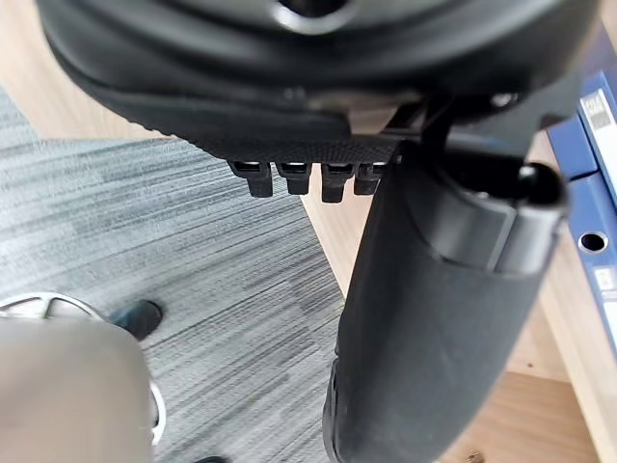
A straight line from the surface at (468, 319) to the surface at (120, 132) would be 63.3 centimeters long.
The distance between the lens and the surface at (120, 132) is 51.1 centimeters.
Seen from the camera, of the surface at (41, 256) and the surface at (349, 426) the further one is the surface at (41, 256).
